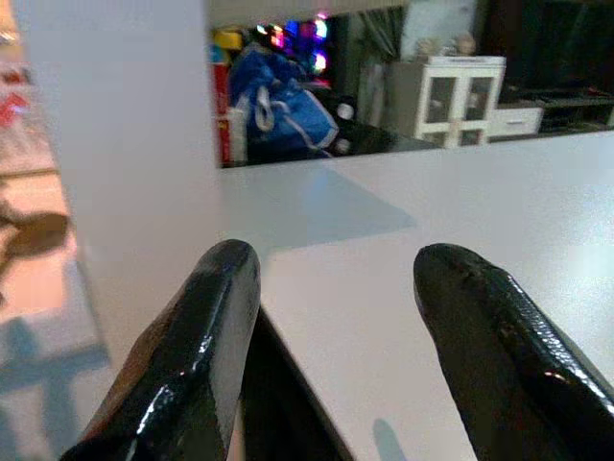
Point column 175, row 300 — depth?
Roughly 7cm.
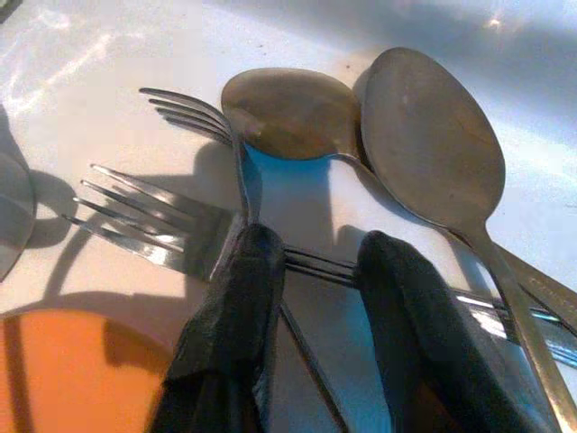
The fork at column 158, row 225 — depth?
Roughly 13cm.
